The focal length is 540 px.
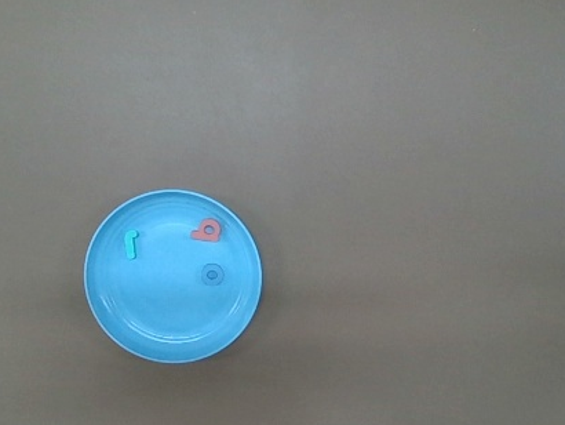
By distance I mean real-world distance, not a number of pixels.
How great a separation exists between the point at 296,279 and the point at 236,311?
80 mm

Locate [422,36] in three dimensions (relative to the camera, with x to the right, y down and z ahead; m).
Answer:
(0.153, -0.193, 0.615)

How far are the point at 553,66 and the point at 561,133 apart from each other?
7.5 cm

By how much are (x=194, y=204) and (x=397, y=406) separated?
1.142 ft

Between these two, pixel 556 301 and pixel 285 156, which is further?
pixel 556 301

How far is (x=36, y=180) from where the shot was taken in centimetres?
58.4

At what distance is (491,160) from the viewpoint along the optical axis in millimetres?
637

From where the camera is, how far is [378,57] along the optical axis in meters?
0.612

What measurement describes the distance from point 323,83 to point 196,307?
29.1 centimetres

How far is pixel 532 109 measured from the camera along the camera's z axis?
63.6 cm

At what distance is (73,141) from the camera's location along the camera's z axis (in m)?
0.585

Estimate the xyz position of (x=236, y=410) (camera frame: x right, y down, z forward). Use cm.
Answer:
(-5.6, 24.0, 63.1)

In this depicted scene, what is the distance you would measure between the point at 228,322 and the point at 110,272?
14.5 centimetres

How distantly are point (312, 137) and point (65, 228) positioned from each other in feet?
0.979

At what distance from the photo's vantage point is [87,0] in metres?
0.574

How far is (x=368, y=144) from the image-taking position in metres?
0.620

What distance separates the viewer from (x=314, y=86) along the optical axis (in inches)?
23.95

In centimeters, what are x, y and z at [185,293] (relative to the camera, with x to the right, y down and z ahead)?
(-11.3, 9.4, 60.8)

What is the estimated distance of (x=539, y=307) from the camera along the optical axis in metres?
0.659

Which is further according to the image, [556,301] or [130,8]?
[556,301]

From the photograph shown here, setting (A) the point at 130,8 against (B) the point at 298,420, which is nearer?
(A) the point at 130,8
